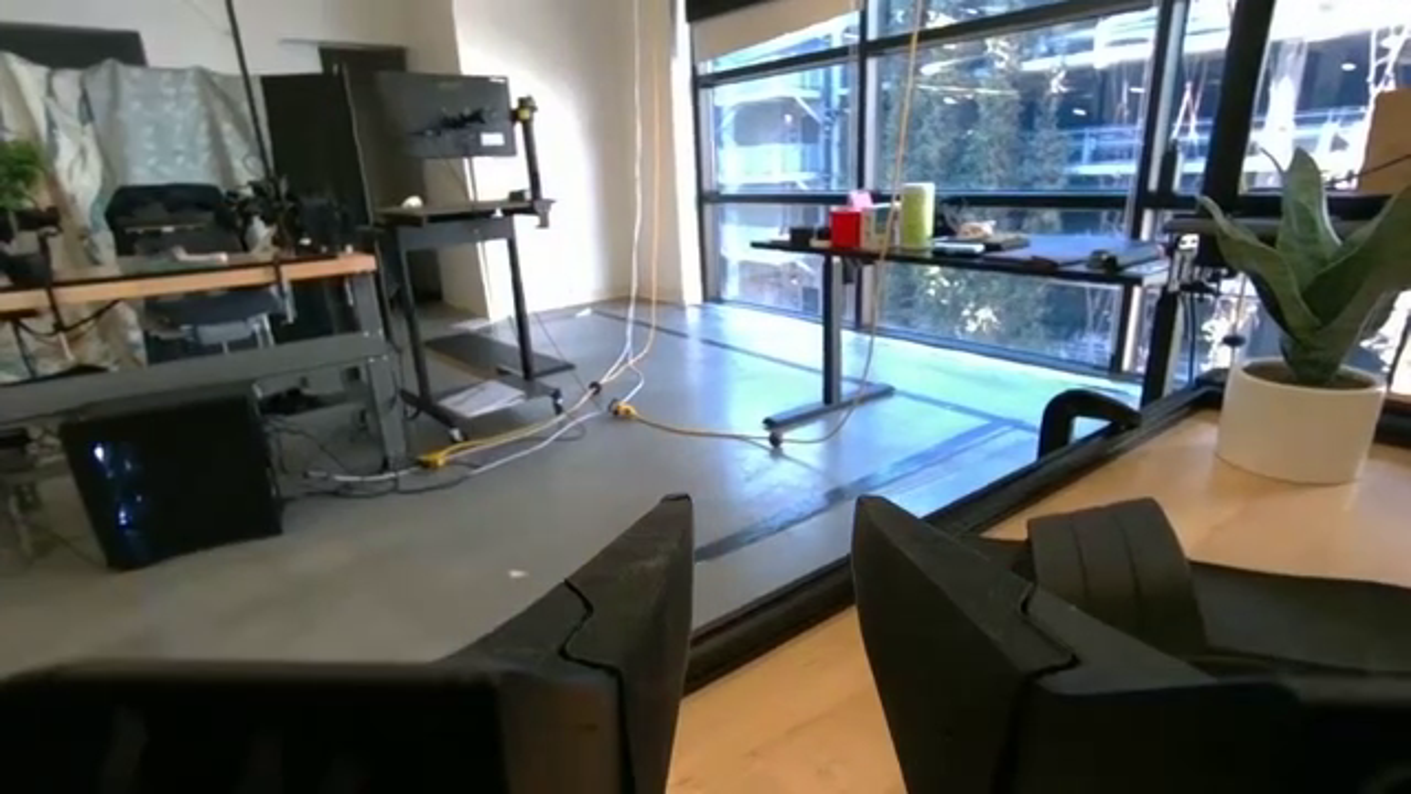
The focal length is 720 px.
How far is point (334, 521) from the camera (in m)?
2.546
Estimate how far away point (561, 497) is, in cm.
264.5
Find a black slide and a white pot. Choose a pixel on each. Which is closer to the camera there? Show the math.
Black slide: pixel (1242, 620), depth ≈ 34.8 cm
White pot: pixel (1295, 428), depth ≈ 53.3 cm
Comparison: 34.8 < 53.3
Answer: black slide
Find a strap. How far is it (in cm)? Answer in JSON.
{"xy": [1110, 559], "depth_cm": 35.4}
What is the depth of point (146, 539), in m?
2.324
